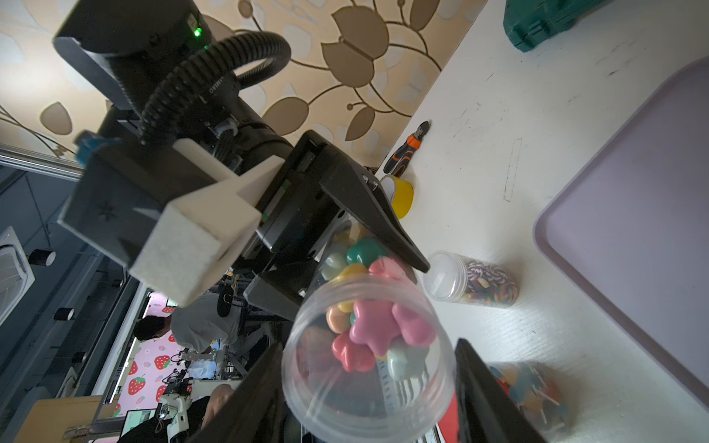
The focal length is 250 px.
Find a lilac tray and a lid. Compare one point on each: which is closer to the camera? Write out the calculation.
Lilac tray: at (621, 231), depth ≈ 24.5 cm
Lid: at (444, 280), depth ≈ 27.6 cm
Depths: 24.5 < 27.6
Closer: lilac tray
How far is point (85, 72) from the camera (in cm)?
14.0
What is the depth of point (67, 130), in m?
0.597
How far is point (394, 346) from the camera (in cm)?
10.3
